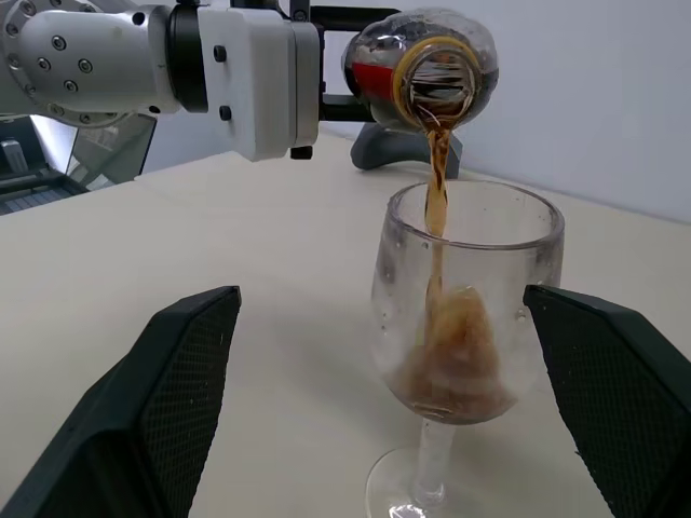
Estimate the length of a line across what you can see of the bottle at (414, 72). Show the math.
Physical size ≈ 5.9 cm
Endpoints: (348, 85), (496, 57)
Apparent size = √((496 − 348)² + (85 − 57)²) = 151 px
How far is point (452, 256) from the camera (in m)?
0.142
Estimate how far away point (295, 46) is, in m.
0.140
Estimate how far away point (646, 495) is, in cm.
6.3
